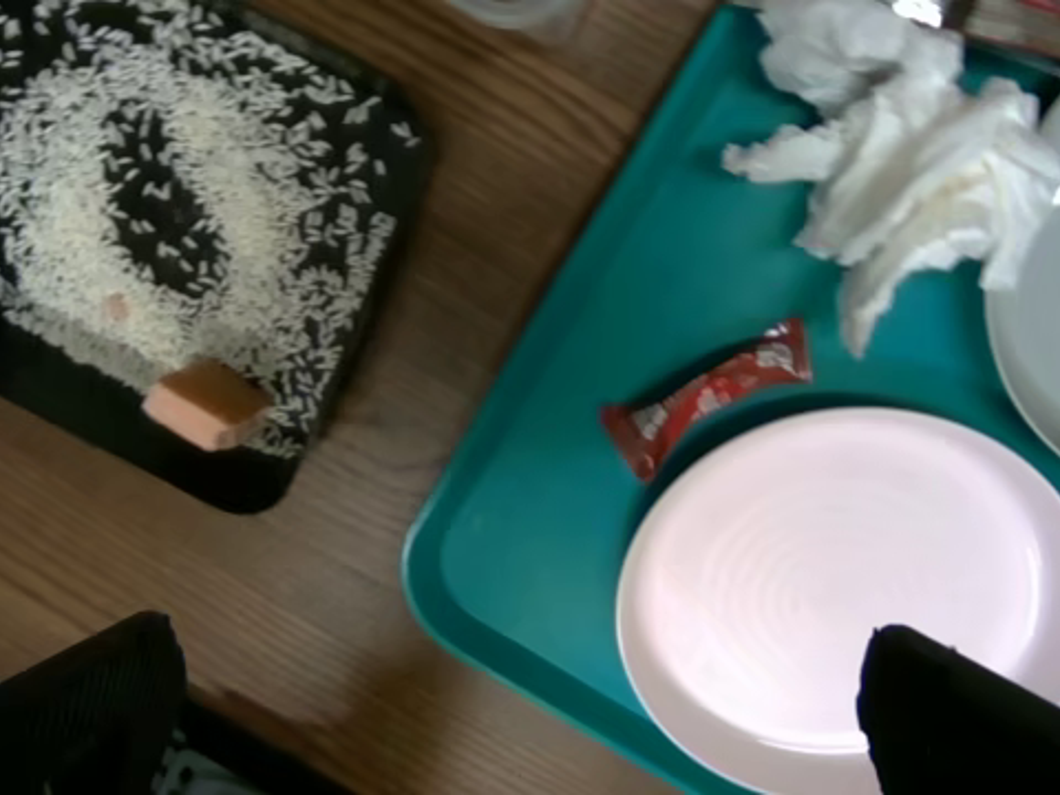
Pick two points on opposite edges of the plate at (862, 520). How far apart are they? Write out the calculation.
True size ~ 18.9 cm
Edges: (639, 694), (1058, 495)
Size in the image = sqrt((1058 - 639)**2 + (694 - 495)**2) = 464 px
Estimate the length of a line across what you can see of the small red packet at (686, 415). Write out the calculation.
True size ~ 8.3 cm
Edges: (619, 447), (809, 358)
Size in the image = sqrt((809 - 619)**2 + (447 - 358)**2) = 210 px
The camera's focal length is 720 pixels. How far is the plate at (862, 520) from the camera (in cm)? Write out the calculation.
Depth = focal length * true size / size in the image = 720 * 18.9 / 464 = 29.3 cm
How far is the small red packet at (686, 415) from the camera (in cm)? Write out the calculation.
Depth = focal length * true size / size in the image = 720 * 8.3 / 210 = 28.5 cm
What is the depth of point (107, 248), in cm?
31.5
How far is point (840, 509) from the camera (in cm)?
29.9
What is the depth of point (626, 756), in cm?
33.8
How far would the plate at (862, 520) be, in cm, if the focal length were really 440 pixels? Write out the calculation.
Depth = focal length * true size / size in the image = 440 * 18.9 / 464 = 17.9 cm
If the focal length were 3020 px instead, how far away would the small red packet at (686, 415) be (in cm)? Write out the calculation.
Depth = focal length * true size / size in the image = 3020 * 8.3 / 210 = 119.4 cm
